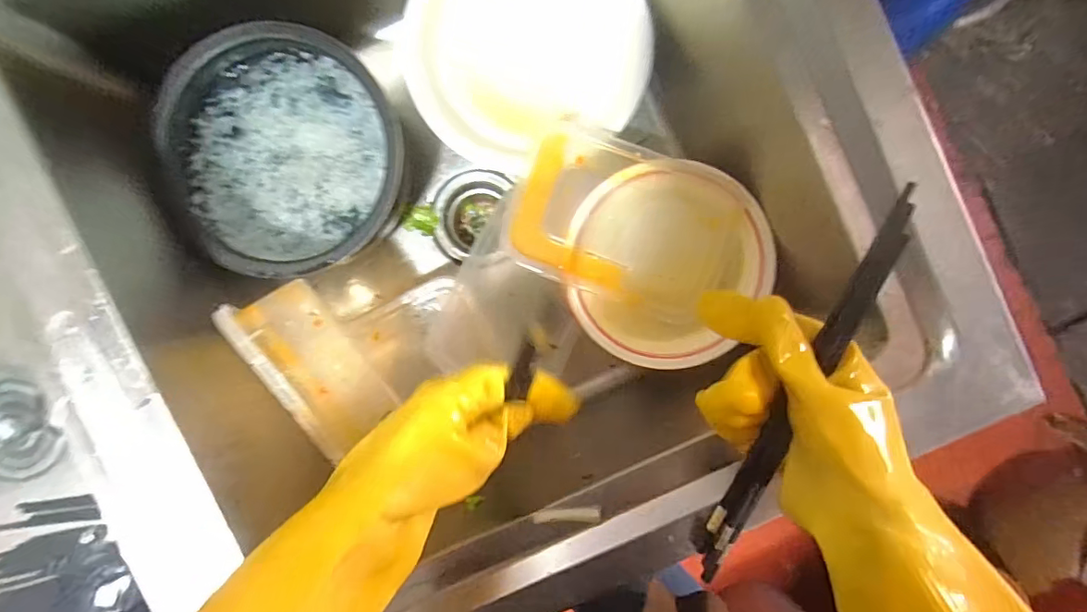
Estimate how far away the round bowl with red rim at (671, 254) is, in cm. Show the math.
Endpoints: (671, 157), (671, 370)
True size ≈ 20.1 cm
Apparent size = 370 - 157 = 213 px
Focal length ≈ 530 px
Depth = focal length × true size / apparent size = 530 × 20.1 / 213 = 50.0 cm
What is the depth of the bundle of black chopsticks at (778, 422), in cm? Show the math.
Endpoints: (911, 202), (701, 562)
True size ≈ 26.2 cm
Apparent size = √((911 - 701)² + (562 - 202)²) = 417 px
Depth = focal length × true size / apparent size = 530 × 26.2 / 417 = 33.3 cm
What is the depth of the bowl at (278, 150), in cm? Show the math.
Endpoints: (278, 21), (278, 279)
True size ≈ 26.1 cm
Apparent size = 279 - 21 = 258 px
Depth = focal length × true size / apparent size = 530 × 26.1 / 258 = 53.6 cm
